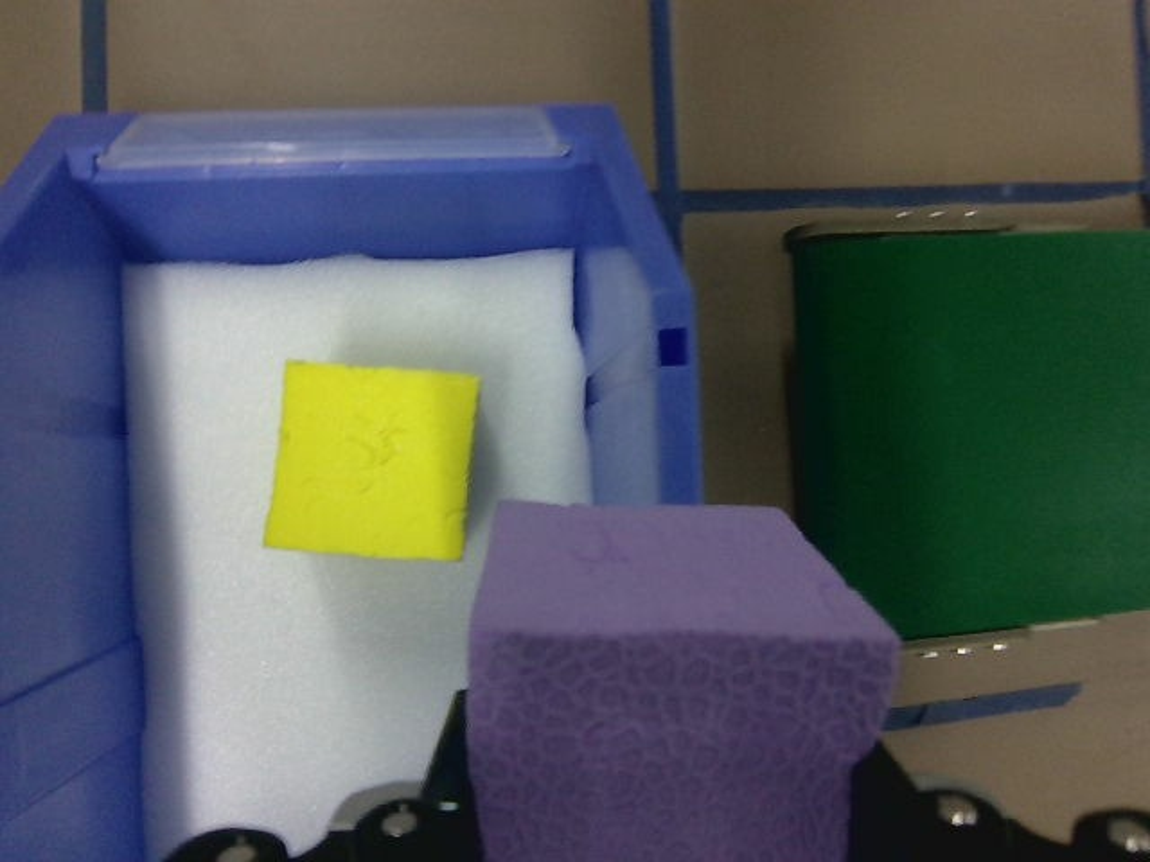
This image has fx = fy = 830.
In the frame, is the blue bin at (114, 189) to the right or to the left of the purple block at (680, 686)? -> left
Quick check: is the yellow block at (372, 466) narrow enough for fingers that open to 0.04 meters? Reply YES or NO. -> NO
How do I get the yellow block at (372, 466) to the location of the purple block at (680, 686)? Answer in camera directions: left/right, up/down, forward/back. -> right: 0.082 meters, down: 0.028 meters and back: 0.140 meters
Is the purple block at (680, 686) supposed to come closer to the camera or go farther from the camera to get to the blue bin at (114, 189)? -> farther
In the frame, which way do you look from the purple block at (680, 686) to find the blue bin at (114, 189): down or up? -> up
